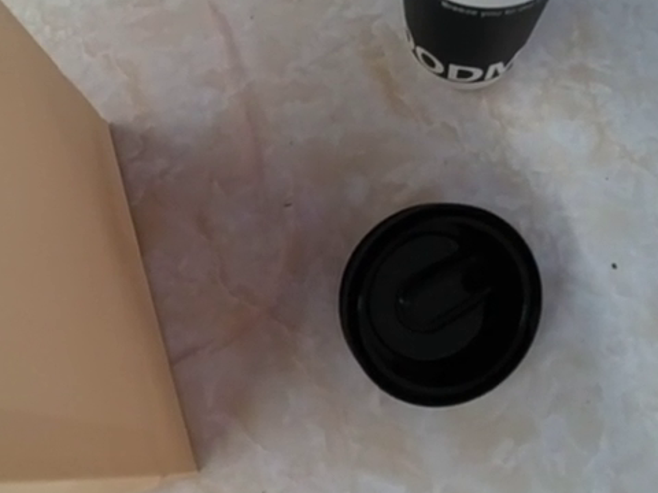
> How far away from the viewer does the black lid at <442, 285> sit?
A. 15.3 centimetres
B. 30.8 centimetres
B.
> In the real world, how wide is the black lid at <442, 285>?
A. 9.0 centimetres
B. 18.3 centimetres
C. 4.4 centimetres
A.
